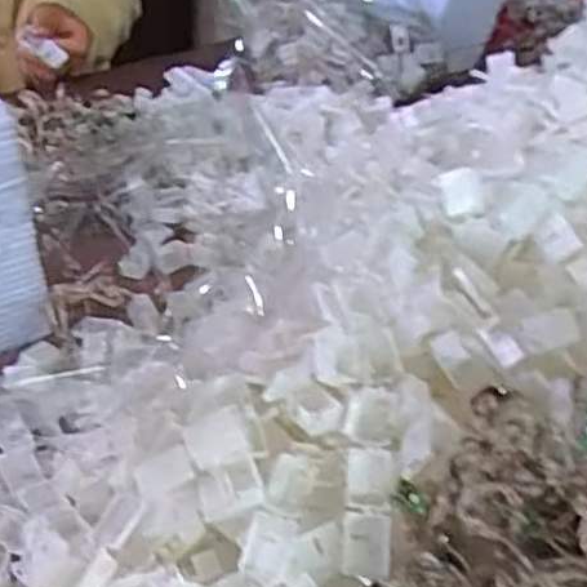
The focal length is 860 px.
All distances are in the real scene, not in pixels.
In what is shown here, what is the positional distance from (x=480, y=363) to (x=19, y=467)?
24.5cm

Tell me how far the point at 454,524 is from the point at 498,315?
0.336ft

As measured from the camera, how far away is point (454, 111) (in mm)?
713

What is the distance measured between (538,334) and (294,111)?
0.447 meters

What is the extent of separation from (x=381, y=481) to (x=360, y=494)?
0.036 ft

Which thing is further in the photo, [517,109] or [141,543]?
[517,109]

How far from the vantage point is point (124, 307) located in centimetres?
55.0

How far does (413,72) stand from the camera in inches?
36.36

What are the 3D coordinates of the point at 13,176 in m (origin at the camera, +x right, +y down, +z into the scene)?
(-0.159, -0.067, 0.481)

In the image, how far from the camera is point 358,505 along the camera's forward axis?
377mm

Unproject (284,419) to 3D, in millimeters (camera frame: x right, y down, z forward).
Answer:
(-4, 61, 411)

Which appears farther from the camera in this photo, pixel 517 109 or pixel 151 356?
pixel 517 109

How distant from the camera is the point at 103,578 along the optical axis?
1.184ft

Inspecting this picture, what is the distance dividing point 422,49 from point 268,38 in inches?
6.22

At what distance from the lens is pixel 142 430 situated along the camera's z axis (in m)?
0.421

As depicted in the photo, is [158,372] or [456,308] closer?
[456,308]

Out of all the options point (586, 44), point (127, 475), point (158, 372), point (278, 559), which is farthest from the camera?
point (586, 44)

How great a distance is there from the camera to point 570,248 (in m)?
0.460

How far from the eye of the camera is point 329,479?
39.4 cm

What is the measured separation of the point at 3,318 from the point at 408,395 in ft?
0.932

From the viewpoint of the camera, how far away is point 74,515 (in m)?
0.411

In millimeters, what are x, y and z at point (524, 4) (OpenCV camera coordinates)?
(291, -366, 1166)

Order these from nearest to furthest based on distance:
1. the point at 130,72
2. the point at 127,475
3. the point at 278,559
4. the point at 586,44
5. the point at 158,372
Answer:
the point at 278,559 < the point at 127,475 < the point at 158,372 < the point at 586,44 < the point at 130,72
